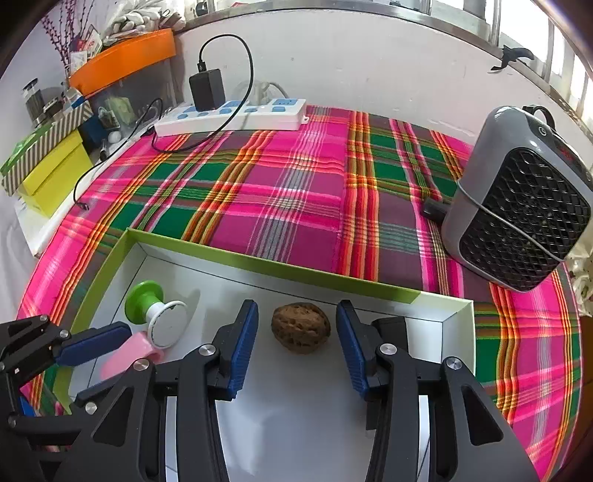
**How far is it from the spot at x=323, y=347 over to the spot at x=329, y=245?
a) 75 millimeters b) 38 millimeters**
a) 75 millimeters

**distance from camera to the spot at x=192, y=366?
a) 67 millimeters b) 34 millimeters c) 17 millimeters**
a) 67 millimeters

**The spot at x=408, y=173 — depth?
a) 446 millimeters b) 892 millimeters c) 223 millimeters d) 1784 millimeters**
c) 223 millimeters

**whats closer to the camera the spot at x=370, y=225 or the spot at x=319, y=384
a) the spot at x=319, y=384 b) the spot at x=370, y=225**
a) the spot at x=319, y=384

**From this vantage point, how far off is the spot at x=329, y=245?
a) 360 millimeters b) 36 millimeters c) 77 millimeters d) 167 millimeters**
d) 167 millimeters

